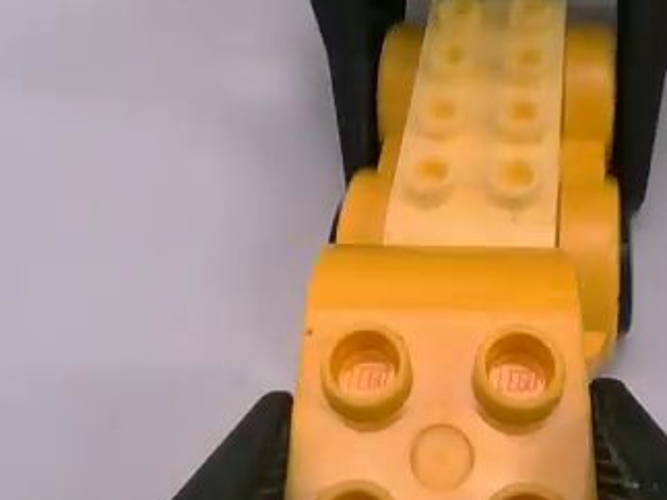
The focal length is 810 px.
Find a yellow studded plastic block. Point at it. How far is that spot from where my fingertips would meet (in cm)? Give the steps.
Where the fingertips would meet: at (441, 432), depth ≈ 9.5 cm
Yellow studded plastic block: at (475, 178), depth ≈ 15.1 cm
Forward = object depth − fingertip depth = 15.1 − 9.5 = 5.6 cm
Right of the fingertips ≈ 0.7 cm
Down from the fingertips ≈ -2.7 cm
Distance = √(forward² + right² + down²) = √(5.6² + 0.7² + (-2.7)²) = 6.3 cm
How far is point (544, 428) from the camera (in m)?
0.086
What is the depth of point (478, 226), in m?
0.144
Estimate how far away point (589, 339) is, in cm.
14.7
